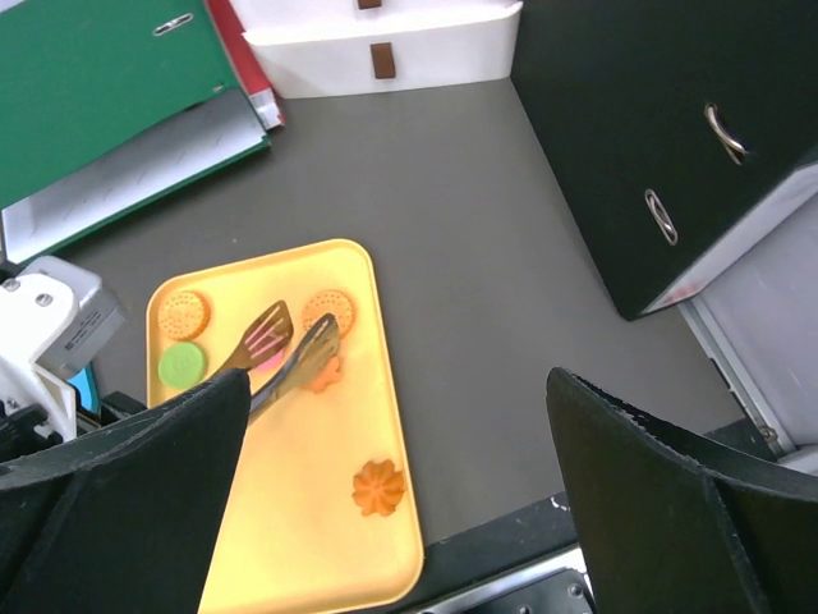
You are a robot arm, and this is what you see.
(1) Is the x-value of the orange cookie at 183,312 larger than that of the orange flower at 378,485 in the image?
Solution: no
(2) Would shifting the orange flower at 378,485 a little to the left in the picture bring it closer to the orange cookie there?
Solution: yes
